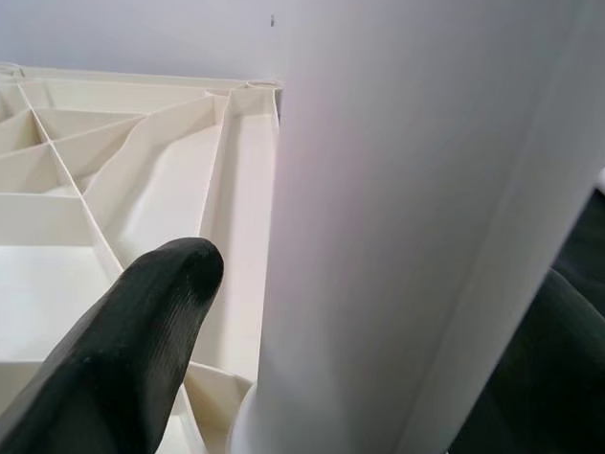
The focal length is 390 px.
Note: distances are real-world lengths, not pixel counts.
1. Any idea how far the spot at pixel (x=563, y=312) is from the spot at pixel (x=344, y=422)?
4.2 centimeters
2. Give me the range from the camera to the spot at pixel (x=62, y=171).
24.2 centimeters
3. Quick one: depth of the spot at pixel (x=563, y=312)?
6.6 centimeters
